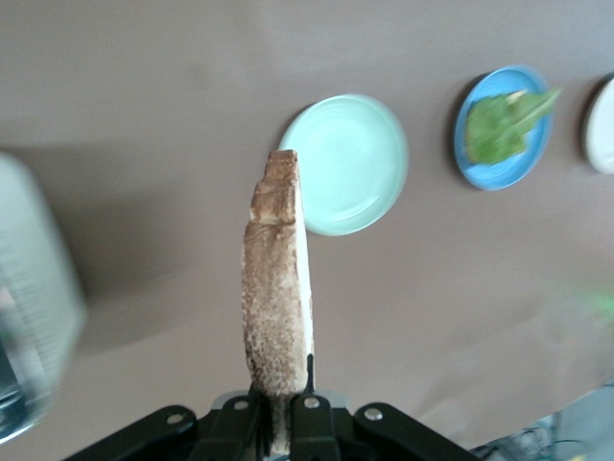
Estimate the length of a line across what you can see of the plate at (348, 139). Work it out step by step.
Actual size ~ 19.7 cm
Opposite edges: (329, 99), (370, 224)
Size in pixels = sqrt((370 - 329)**2 + (224 - 99)**2) = 132 px
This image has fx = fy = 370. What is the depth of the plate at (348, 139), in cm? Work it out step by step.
Depth = focal length * actual size / size in pixels = 370 * 19.7 / 132 = 55.2 cm
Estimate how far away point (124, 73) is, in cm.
43.0
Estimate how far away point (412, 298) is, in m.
0.680
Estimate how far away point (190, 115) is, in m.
0.468
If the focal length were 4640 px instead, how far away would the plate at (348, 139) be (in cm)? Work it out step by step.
Depth = focal length * actual size / size in pixels = 4640 * 19.7 / 132 = 692.5 cm
